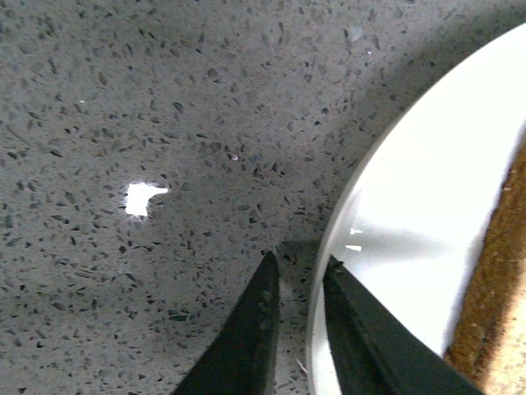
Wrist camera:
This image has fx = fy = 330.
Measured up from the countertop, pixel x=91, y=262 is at 0 millimetres.
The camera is 94 millimetres above the countertop.
